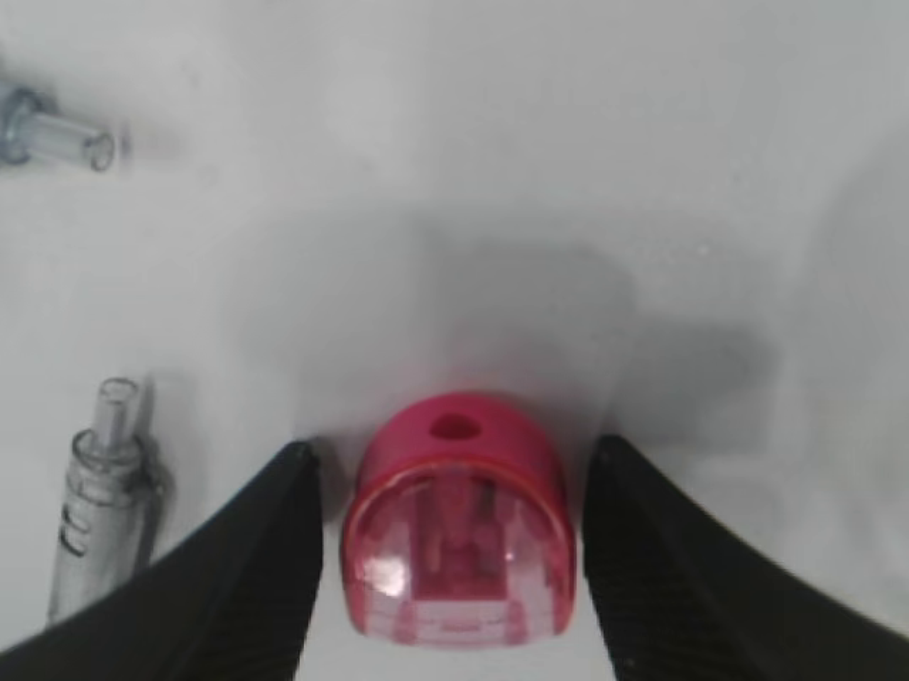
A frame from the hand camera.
the pink pencil sharpener at <459, 539>_width: 0.034 metres
the pink pencil sharpener at <459, 539> range from camera: 0.107 metres
the pink pencil sharpener at <459, 539> ↔ the grey pen at <111, 497> distance: 0.059 metres
